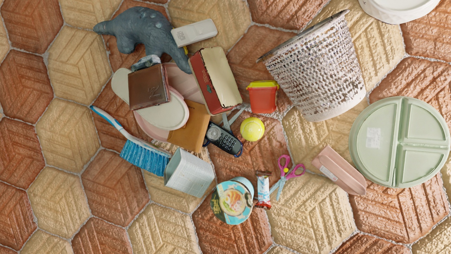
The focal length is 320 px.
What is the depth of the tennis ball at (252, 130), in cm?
85.6
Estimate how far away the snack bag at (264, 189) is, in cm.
88.3
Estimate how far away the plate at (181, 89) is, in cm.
92.8
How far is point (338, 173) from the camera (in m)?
0.777
